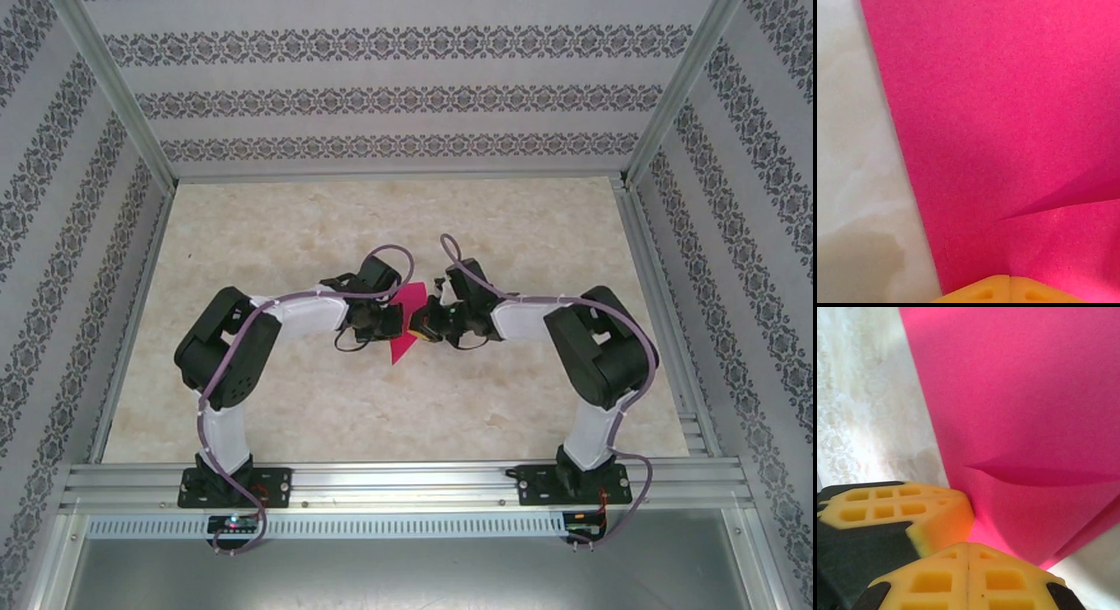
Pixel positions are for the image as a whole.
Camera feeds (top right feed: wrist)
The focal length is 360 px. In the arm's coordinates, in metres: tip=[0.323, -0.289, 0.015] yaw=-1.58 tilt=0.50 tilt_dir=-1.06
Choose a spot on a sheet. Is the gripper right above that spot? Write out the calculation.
Sheet: pixel (1041, 76)
Going straight down, the gripper lands at: (1007, 291)
Offset right in the image ≈ 0.008 m
Offset up in the image ≈ 0.055 m
Image right, in the arm's axes = (cos(yaw), sin(yaw)) = (cos(-1.58), sin(-1.58)) = (-0.009, -1.000)
Image up, in the arm's axes = (-sin(yaw), cos(yaw)) = (1.000, -0.009)
Move = offset right × image right + offset up × image up = 0.008 × (-0.009, -1.000) + 0.055 × (1.000, -0.009) = (0.055, -0.008) m
Goal = tip + move = (0.323, -0.289) + (0.055, -0.008) = (0.378, -0.297) m
Length of the move = √(0.055² + (-0.008)²) = 0.056 m
Lined up (within 0.02 m)? 0.056 ≥ 0.02, so no
